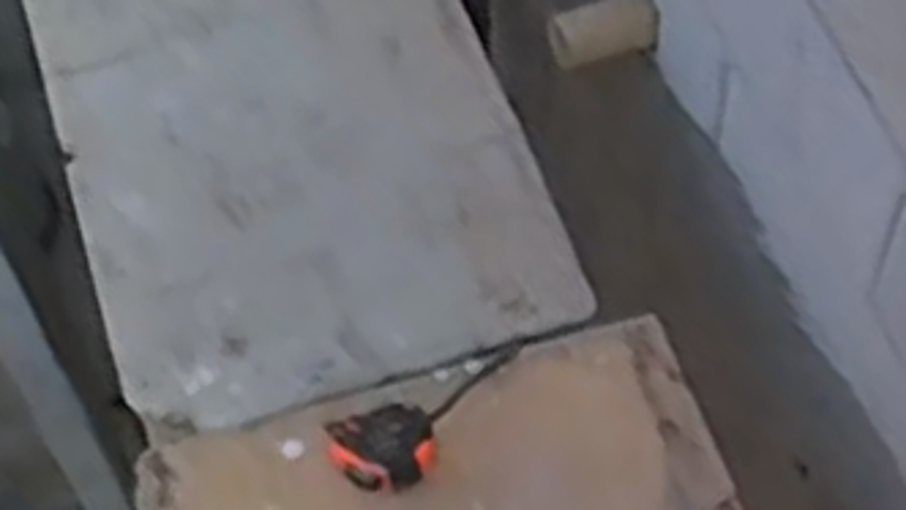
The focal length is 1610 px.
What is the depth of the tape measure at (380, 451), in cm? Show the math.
Opposite edges: (326, 446), (436, 446)
Physical size ≈ 9.1 cm
Size in the image = 436 - 326 = 110 px
Depth = focal length · physical size / size in the image = 1610 · 9.1 / 110 = 133.2 cm
